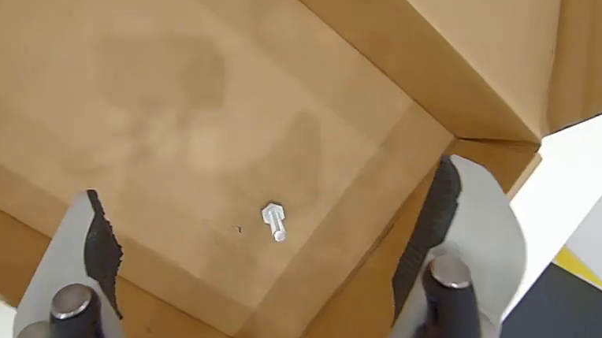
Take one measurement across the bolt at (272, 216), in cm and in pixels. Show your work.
Physical size ≈ 2.6 cm
Edge pixels: (272, 201), (274, 240)
Size in pixels = √((274 - 272)² + (240 - 201)²) = 39 px
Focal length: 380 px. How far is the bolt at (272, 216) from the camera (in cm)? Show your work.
Depth = focal length × physical size / size in pixels = 380 × 2.6 / 39 = 25.3 cm
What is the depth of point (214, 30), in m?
0.217
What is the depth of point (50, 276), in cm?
9.2
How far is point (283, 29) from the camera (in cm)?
22.0
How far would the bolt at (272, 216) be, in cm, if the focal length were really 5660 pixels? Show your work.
Depth = focal length × physical size / size in pixels = 5660 × 2.6 / 39 = 377.3 cm
